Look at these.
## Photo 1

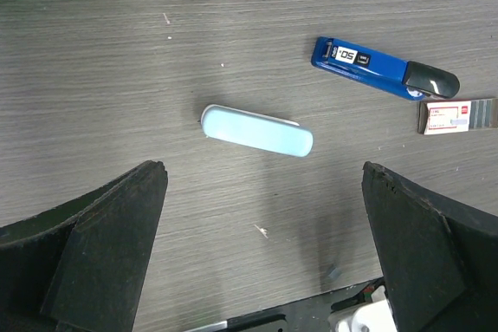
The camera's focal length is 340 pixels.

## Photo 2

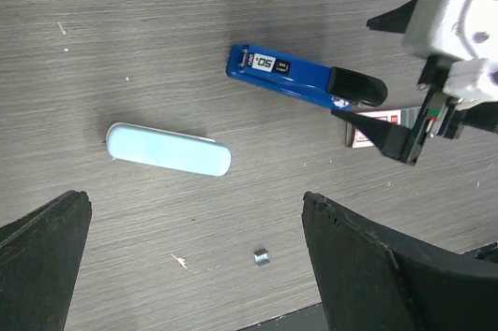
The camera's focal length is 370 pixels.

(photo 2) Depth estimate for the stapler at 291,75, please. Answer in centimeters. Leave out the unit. 33.2
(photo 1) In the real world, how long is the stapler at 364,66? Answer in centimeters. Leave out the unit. 15.2
